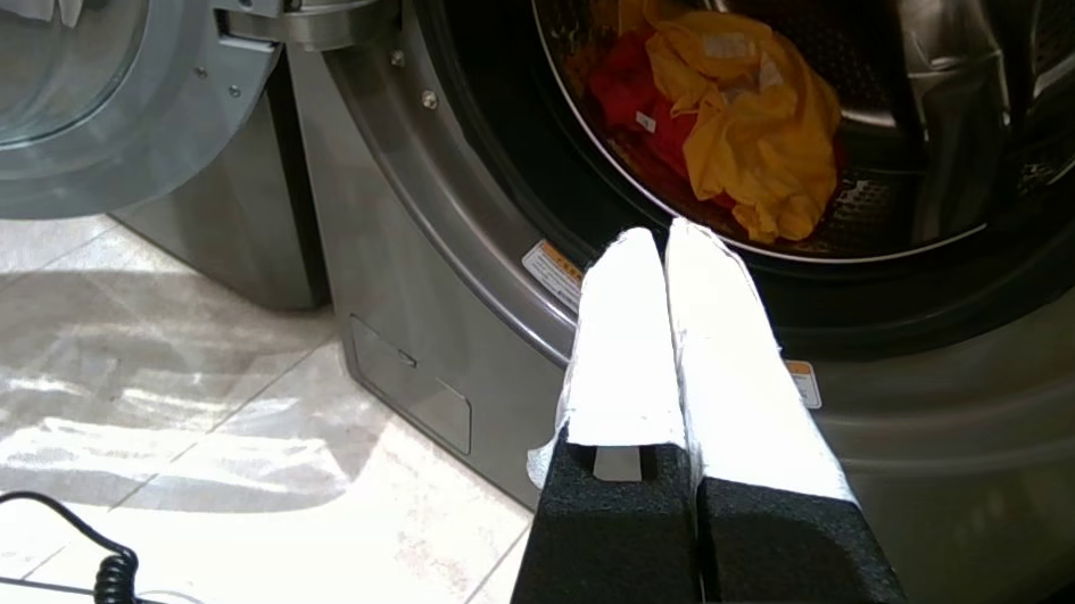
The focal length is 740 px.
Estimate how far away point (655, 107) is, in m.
0.73
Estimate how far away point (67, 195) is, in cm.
53.1
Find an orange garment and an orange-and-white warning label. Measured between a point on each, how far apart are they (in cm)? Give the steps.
Orange garment: at (737, 79), depth ≈ 72.5 cm
Orange-and-white warning label: at (555, 272), depth ≈ 55.8 cm
Difference in the image plane ≈ 25.4 cm
Depth difference = 72.5 − 55.8 = 16.7 cm
Distance = √(difference in the image plane² + depth difference²) = √(25.4² + 16.7²) = 30.4 cm
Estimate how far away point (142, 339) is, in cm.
85.6
